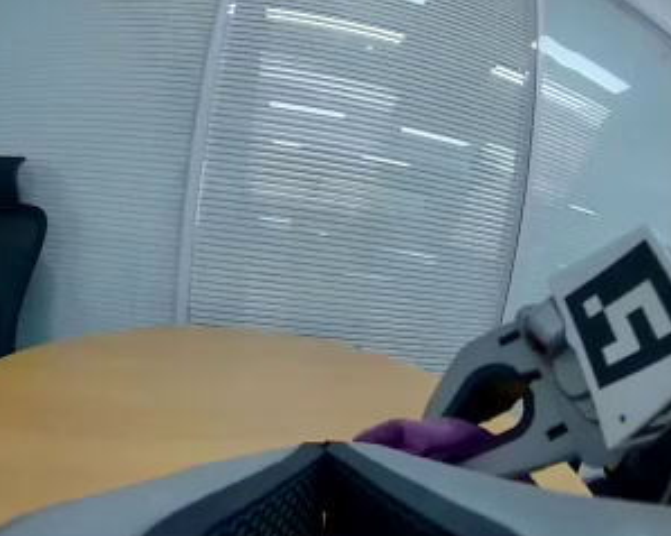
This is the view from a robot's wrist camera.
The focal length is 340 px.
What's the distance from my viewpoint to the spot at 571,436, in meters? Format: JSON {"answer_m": 0.153}
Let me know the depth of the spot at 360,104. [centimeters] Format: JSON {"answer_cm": 102.9}
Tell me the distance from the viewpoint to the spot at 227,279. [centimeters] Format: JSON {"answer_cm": 103.8}
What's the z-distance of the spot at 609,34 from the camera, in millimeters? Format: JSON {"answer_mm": 1148}
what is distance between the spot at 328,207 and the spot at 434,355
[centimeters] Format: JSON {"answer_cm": 65.4}
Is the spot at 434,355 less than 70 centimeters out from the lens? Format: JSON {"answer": false}
